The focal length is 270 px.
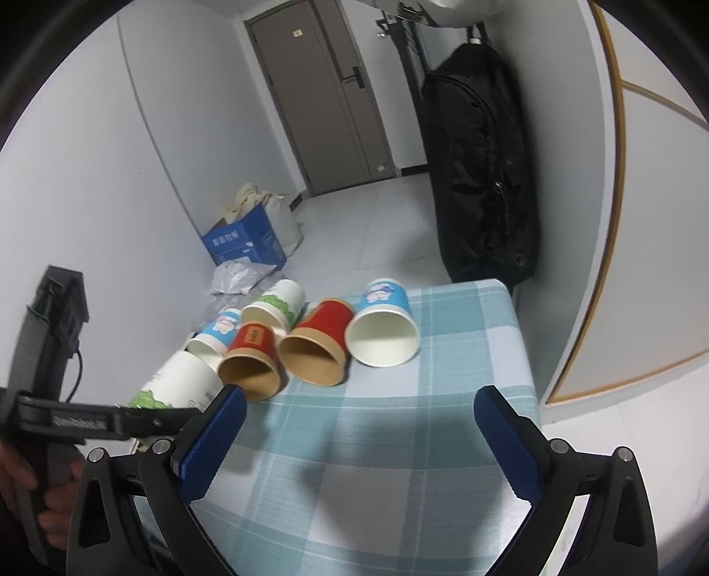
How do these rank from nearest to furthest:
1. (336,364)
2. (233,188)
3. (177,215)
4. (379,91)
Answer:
(336,364) < (177,215) < (233,188) < (379,91)

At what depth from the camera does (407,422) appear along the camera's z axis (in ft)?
0.715

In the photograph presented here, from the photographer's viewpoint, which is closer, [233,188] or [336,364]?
[336,364]

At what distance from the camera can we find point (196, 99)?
1042 mm

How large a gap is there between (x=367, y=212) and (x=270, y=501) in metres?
1.741

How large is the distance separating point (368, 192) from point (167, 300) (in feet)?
5.457

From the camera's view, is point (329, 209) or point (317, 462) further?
point (329, 209)

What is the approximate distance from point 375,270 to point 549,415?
2.936 ft

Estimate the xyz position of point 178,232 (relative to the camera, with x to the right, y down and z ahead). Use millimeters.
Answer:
(-856, -348, 1035)

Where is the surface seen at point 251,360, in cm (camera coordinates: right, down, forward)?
(-13.6, 6.6, 31.5)

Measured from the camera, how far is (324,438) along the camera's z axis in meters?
0.228

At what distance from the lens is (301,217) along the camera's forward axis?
2.036m

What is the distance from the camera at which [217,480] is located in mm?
210

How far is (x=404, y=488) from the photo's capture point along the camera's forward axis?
0.174 metres

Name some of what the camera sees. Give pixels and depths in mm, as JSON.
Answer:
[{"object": "table", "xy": [398, 421], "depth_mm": 222}]

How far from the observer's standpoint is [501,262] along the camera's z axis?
371mm

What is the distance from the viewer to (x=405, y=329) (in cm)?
25.6

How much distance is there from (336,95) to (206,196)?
55.25 inches
